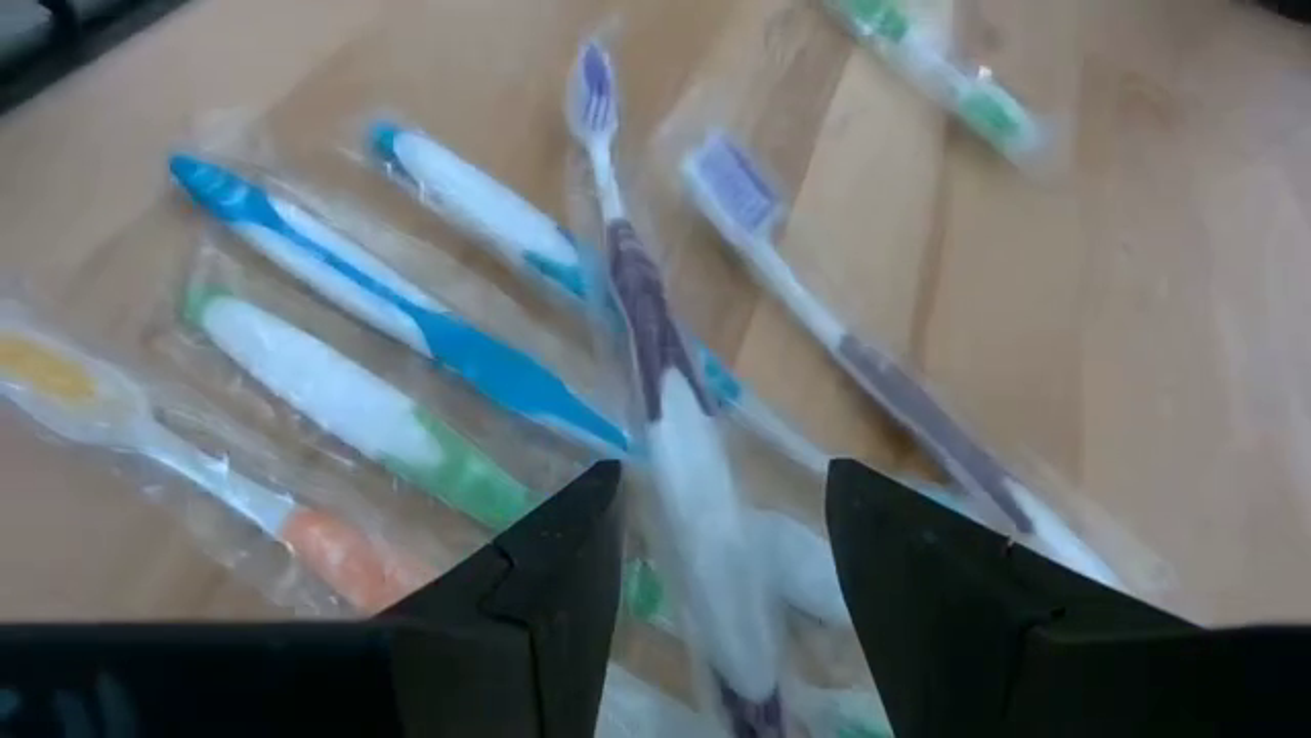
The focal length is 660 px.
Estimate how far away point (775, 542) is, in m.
0.13
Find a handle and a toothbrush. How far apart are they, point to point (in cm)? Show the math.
Handle: pixel (371, 572), depth ≈ 11.8 cm
Toothbrush: pixel (279, 228), depth ≈ 14.9 cm
Difference across the image ≈ 7.7 cm
Depth difference = 14.9 − 11.8 = 3.1 cm
Straight-line distance = √(difference across the image² + depth difference²) = √(7.7² + 3.1²) = 8.3 cm
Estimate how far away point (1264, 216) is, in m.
0.25
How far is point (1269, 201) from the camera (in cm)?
25.5
